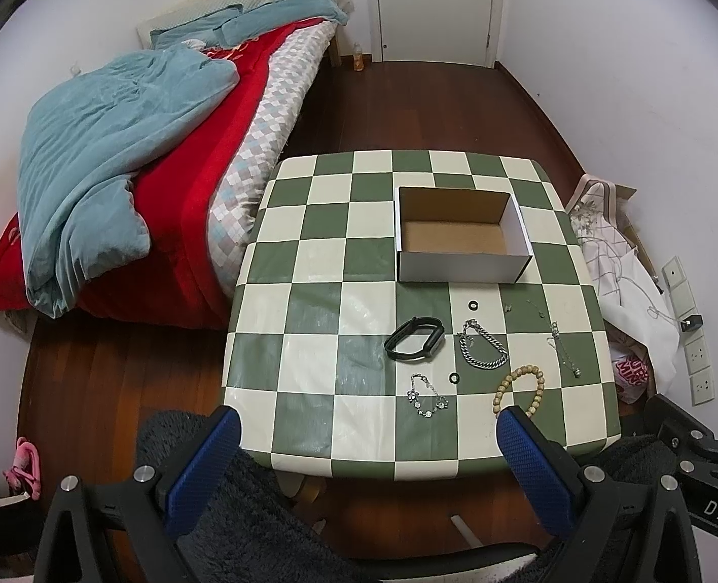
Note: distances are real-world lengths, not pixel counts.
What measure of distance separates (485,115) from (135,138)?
1641mm

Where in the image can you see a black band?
(413, 338)

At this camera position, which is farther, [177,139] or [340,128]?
[340,128]

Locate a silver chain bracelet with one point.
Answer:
[481,343]

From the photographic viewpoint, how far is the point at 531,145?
1290 millimetres

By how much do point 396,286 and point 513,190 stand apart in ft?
1.03

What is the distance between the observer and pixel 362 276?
451 millimetres

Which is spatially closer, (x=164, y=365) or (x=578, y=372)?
(x=578, y=372)

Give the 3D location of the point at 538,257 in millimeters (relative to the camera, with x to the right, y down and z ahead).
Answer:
(287, -60, 441)

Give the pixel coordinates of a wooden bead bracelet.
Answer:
[519, 390]

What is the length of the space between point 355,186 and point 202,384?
73.9cm

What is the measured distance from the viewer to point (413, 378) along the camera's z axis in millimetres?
371

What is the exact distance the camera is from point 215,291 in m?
0.59

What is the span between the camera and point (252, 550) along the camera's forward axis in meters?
0.21

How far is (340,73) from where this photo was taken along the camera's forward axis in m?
1.83

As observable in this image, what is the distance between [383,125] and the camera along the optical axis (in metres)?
1.40

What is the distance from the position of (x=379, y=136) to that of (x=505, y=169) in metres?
0.97

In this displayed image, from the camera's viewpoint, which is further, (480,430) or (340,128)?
(340,128)

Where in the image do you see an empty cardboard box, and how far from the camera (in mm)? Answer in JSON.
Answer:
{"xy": [460, 265], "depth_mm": 396}

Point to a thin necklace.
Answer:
(555, 331)

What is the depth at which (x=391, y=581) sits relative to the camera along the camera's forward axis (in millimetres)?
258

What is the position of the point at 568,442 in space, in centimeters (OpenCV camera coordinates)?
(27.5, 19.2, 30.3)

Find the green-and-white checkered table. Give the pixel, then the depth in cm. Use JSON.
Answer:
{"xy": [314, 377], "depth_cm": 38.4}
